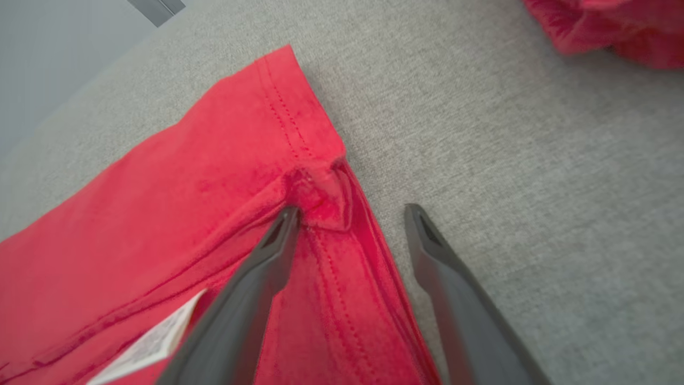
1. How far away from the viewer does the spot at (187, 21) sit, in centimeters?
I'd estimate 21.2 cm.
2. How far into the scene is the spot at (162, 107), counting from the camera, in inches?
I'd estimate 6.8 in.
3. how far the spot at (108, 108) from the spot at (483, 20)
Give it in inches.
It's about 10.5 in.
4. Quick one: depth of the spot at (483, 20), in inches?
About 4.3 in from the camera.
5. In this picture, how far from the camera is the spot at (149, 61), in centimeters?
Looks like 21.0 cm.
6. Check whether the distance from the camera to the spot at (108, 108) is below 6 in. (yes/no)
No
